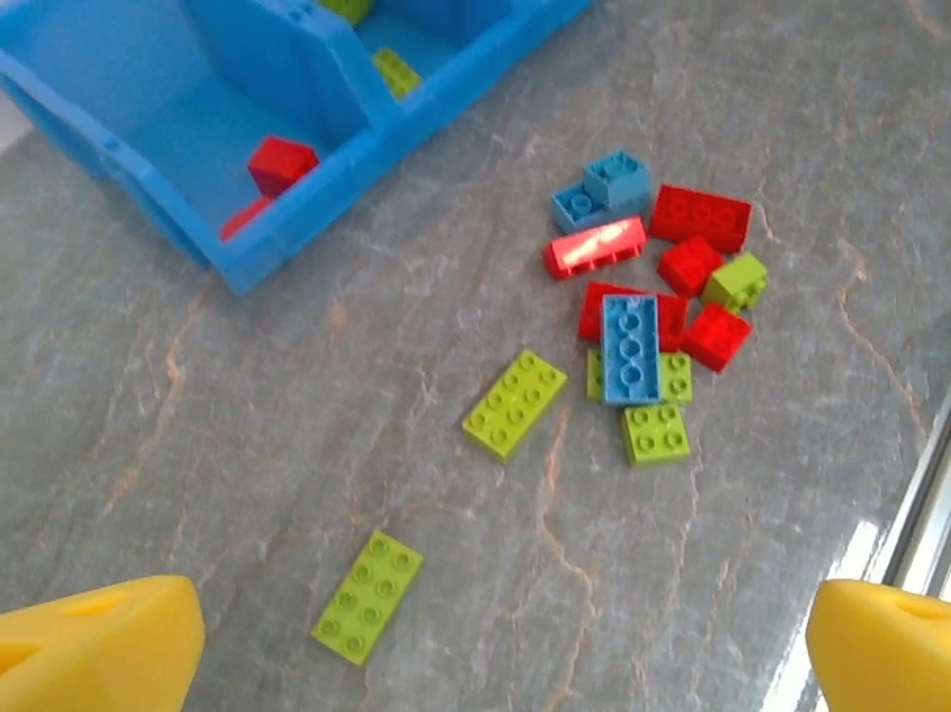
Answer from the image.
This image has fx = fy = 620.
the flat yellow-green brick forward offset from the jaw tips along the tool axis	17.8 cm
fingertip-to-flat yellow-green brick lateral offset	Left by 7.1 cm
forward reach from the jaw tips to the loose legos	30.6 cm
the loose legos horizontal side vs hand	Right
